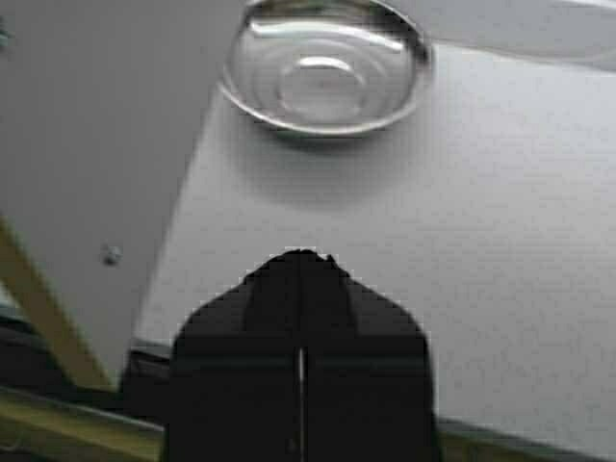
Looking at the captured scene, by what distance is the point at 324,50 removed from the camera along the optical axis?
3.093ft

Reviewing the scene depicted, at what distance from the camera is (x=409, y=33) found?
926 millimetres

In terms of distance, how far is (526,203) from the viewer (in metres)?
0.82

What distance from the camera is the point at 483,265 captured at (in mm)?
762

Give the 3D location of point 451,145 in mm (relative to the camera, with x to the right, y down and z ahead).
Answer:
(194, -140, 877)

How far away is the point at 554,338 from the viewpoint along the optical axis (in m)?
0.70

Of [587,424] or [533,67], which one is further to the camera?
[533,67]

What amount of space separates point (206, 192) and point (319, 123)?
185 mm

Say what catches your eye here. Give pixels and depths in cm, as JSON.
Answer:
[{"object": "steel bowl", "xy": [326, 64], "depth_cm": 93.8}]

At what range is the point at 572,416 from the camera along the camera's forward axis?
0.65 meters

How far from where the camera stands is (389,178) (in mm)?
844

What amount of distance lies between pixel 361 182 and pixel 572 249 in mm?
273

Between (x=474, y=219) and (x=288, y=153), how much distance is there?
10.35 inches

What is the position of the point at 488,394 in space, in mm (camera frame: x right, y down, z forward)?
(186, 153, 668)

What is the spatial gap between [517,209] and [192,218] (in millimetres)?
411

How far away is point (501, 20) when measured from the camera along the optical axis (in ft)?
3.02
